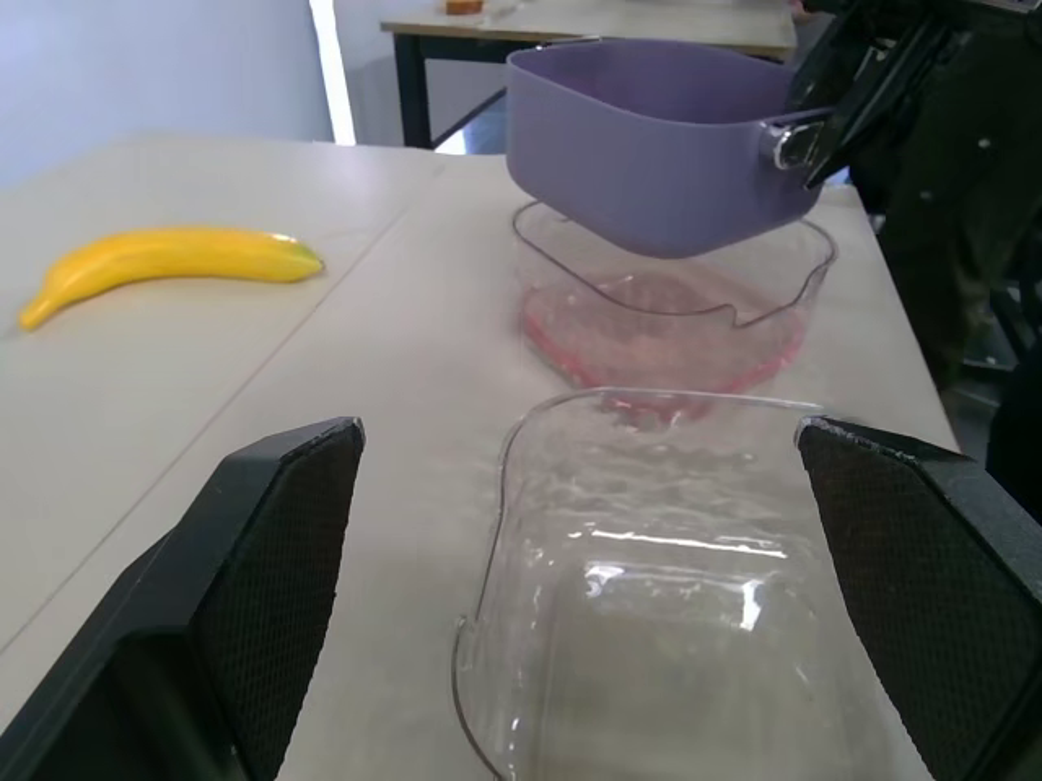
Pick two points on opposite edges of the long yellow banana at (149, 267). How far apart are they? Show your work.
True size ~ 16.9 cm
Edges: (38, 288), (299, 240)
Apparent size = sqrt((299 - 38)**2 + (288 - 240)**2) = 265 px
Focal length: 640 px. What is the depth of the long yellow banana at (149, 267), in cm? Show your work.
Depth = focal length * true size / apparent size = 640 * 16.9 / 265 = 40.8 cm
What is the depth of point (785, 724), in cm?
21.7
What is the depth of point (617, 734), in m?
0.214
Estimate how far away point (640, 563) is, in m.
0.267
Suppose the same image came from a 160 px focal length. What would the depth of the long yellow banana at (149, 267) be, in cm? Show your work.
Depth = focal length * true size / apparent size = 160 * 16.9 / 265 = 10.2 cm
